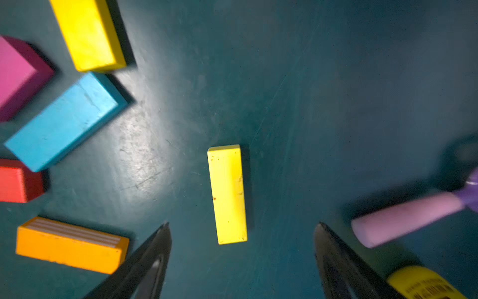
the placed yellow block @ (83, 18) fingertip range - 181 mm
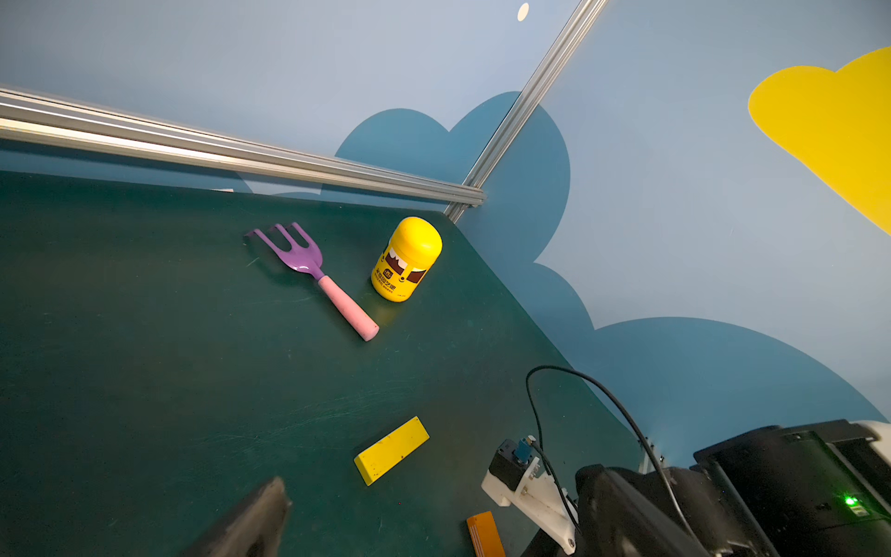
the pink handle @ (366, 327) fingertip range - 316 mm
